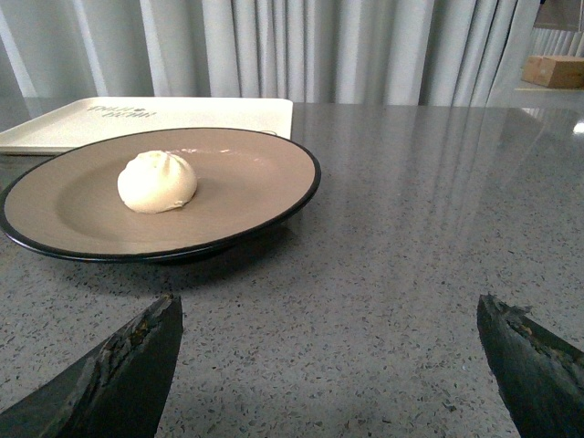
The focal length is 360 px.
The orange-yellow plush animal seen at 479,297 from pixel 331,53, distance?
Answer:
I can't find the orange-yellow plush animal in this picture.
Nearer to camera: pixel 307,136, or the tray seen at 210,114?
Answer:
pixel 307,136
